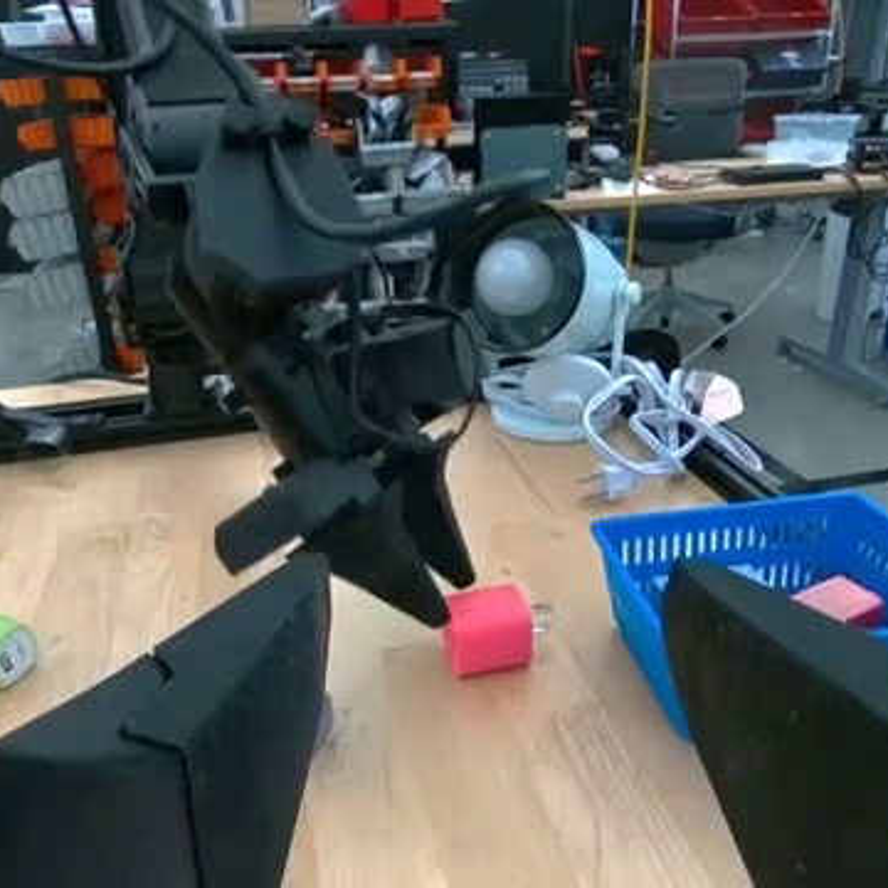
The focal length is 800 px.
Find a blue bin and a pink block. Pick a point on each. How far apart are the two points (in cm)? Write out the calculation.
Blue bin: pixel (797, 541), depth ≈ 43.4 cm
Pink block: pixel (487, 630), depth ≈ 38.8 cm
Gap across the image ≈ 17.8 cm
Depth gap = 43.4 - 38.8 = 4.6 cm
Distance = √(gap across the image² + depth gap²) = √(17.8² + 4.6²) = 18.4 cm
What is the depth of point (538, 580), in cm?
46.8
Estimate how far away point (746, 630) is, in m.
0.082
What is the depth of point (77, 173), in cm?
240.4
